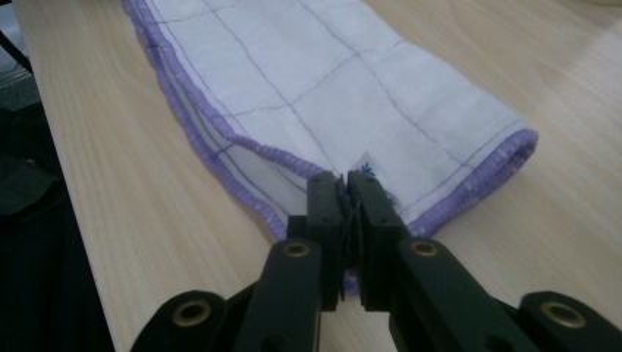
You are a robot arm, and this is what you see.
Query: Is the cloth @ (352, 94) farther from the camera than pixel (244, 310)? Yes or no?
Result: yes
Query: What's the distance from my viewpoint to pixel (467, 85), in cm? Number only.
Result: 15.1
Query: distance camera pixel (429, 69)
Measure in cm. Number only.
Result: 16.3
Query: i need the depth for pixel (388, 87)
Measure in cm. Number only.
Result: 16.2
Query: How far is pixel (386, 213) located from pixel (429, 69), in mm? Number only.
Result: 113
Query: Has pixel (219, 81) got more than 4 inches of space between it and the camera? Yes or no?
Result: yes
